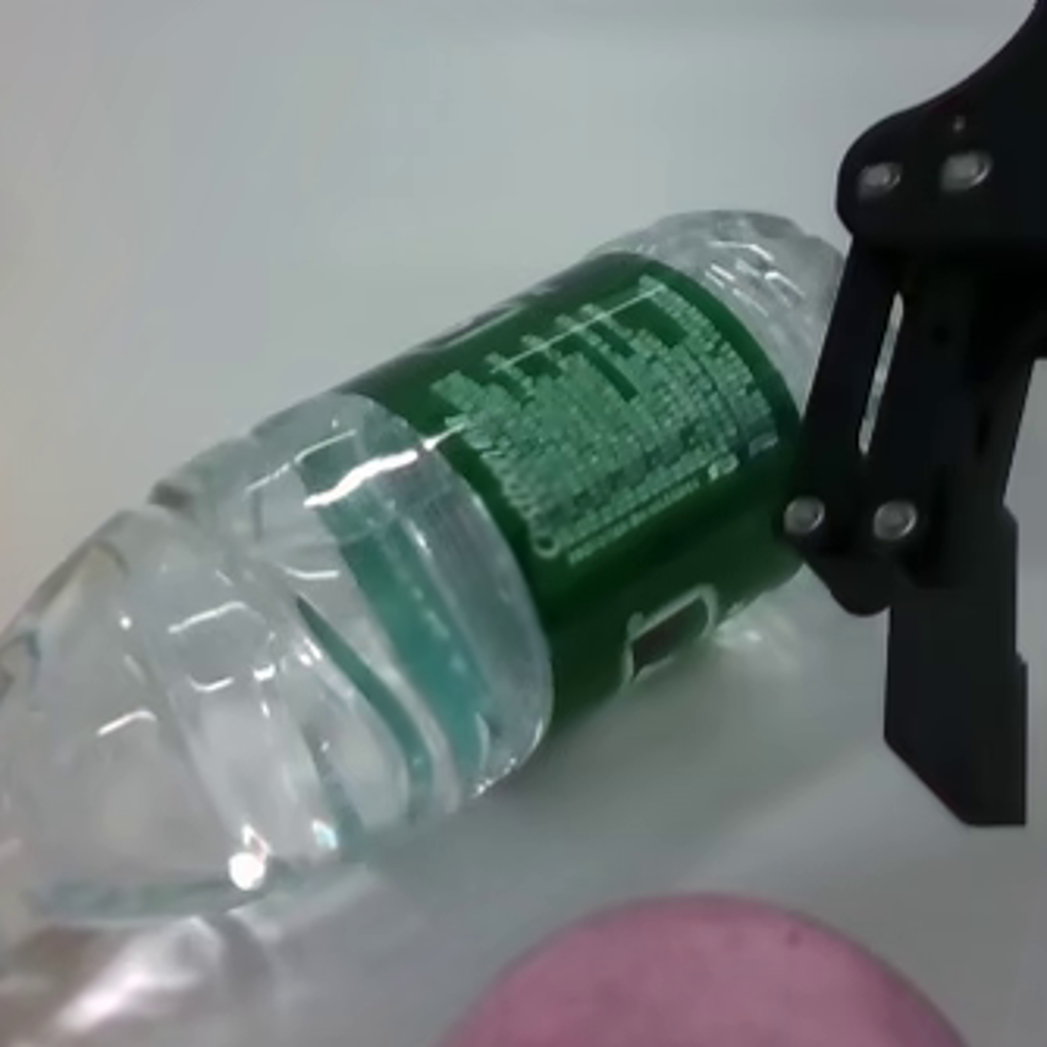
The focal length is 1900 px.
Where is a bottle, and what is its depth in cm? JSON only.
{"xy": [346, 619], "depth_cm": 24.2}
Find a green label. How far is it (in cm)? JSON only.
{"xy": [609, 409], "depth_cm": 26.1}
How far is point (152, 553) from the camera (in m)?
0.24
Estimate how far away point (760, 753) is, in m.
0.29
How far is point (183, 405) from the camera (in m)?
0.36
